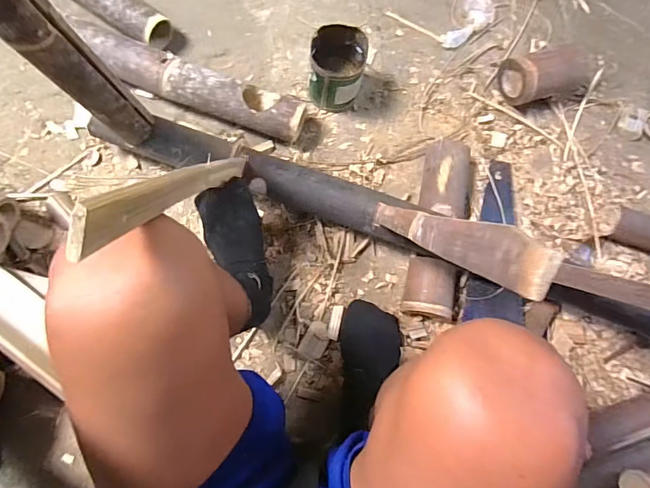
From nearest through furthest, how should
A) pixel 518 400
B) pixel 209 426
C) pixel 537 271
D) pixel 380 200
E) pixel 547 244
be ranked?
pixel 537 271, pixel 518 400, pixel 209 426, pixel 380 200, pixel 547 244

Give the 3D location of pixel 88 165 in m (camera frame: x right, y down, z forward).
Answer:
(-0.428, -0.141, 0.744)

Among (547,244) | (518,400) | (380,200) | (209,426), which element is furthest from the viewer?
(547,244)

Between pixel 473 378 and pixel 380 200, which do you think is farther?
pixel 380 200

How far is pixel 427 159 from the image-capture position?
30.06 inches

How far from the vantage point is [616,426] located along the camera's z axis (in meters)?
0.658

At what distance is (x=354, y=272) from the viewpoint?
737 millimetres

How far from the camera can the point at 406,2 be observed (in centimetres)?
84.4

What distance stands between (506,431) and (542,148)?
2.350 feet

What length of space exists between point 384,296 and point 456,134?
338 mm

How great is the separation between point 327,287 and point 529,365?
0.493m

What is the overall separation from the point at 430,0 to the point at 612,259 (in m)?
0.609

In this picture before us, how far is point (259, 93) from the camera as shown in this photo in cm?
74.4

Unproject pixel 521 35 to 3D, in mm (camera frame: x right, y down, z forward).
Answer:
(393, -416, 845)

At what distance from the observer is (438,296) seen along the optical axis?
0.685 m

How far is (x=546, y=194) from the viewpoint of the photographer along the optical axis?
2.583ft

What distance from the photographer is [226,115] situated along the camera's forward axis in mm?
715

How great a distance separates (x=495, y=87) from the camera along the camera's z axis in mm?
814

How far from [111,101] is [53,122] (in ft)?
0.912

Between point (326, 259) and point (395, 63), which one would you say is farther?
point (395, 63)

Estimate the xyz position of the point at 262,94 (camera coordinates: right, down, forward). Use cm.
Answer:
(-11.2, -26.8, 74.5)

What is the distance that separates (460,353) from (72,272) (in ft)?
0.747

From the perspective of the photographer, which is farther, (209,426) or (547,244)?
(547,244)
